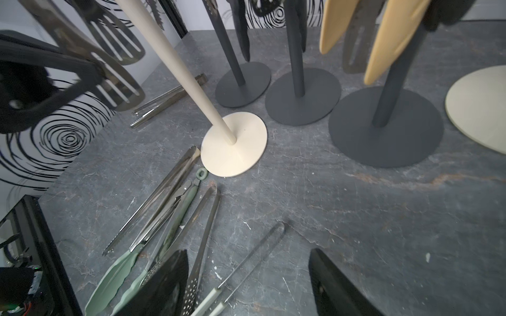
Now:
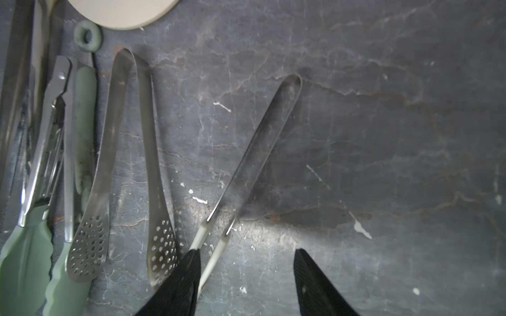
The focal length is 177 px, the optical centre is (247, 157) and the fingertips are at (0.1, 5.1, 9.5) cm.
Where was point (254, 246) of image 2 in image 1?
out of view
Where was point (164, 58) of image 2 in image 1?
[228, 192]
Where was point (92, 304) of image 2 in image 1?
out of view
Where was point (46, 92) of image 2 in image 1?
[176, 192]
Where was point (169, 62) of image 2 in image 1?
[230, 195]
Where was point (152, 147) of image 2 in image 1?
[207, 234]
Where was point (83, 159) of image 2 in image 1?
[174, 227]
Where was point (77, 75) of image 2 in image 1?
[191, 189]
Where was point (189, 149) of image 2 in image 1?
[223, 241]
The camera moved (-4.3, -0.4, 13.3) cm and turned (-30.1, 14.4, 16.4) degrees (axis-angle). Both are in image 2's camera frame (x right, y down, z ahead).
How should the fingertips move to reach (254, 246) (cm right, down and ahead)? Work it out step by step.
Same point in image 1: out of view, so can't triangulate
Depth by eye ≈ 14.3 cm
Right of the camera ≈ 0.5 cm
Down from the camera ≈ 6.8 cm
Offset = (right, down, depth) - fingertips = (0.5, 6.8, 14.3) - (0.1, 5.1, 9.5) = (0.4, 1.7, 4.8) cm
Between the fingers? no
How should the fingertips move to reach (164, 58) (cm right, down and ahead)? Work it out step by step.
Same point in image 1: (228, 192)
Lens distortion: small, but non-square pixels can throw off triangulation
Depth by eye ≈ 14.4 cm
Right of the camera ≈ -6.8 cm
Down from the camera ≈ -7.5 cm
Offset = (right, down, depth) - fingertips = (-6.8, -7.5, 14.4) - (0.1, 5.1, 9.5) = (-6.9, -12.6, 4.9) cm
Between the fingers? no
